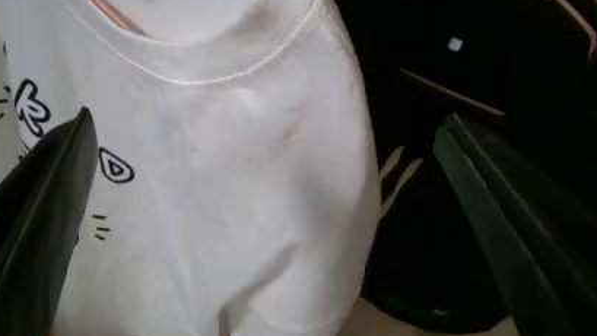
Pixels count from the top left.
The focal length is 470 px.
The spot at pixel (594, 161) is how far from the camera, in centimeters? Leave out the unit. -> 48.6
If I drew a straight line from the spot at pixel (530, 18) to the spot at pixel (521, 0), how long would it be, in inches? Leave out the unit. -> 0.7
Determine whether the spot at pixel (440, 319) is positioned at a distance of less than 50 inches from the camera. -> yes
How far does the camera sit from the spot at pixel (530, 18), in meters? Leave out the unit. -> 0.444
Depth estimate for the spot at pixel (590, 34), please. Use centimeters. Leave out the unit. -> 42.7
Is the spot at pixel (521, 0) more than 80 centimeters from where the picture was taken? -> no
